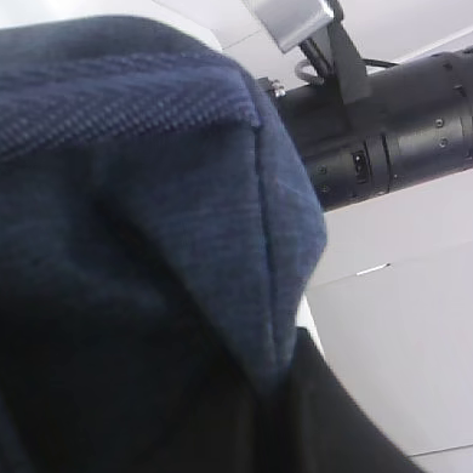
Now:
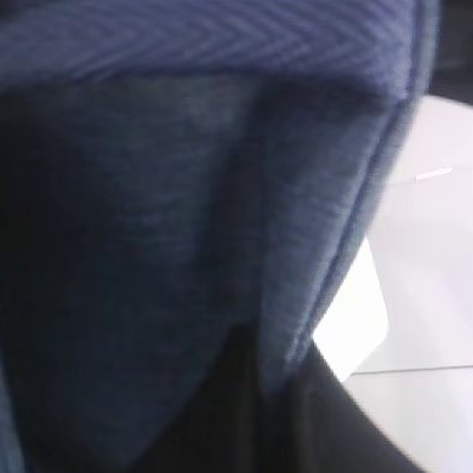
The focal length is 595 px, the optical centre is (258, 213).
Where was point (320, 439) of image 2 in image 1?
on the gripper
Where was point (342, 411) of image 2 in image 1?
on the gripper
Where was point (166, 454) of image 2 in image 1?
on the gripper
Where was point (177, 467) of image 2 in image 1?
on the gripper
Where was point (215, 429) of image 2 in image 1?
on the gripper
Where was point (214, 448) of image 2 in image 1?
on the gripper
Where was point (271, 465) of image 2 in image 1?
on the gripper
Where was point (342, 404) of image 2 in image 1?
on the gripper
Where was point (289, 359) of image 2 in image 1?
on the gripper
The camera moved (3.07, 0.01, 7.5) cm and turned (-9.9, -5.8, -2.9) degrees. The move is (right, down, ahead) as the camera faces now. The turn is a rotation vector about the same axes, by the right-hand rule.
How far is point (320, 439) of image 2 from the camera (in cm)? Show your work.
Match in image 1: it moves with the camera, so can't triangulate
Depth ≈ 7.9 cm
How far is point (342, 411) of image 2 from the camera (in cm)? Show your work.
Match in image 1: it moves with the camera, so can't triangulate
Depth ≈ 8.6 cm
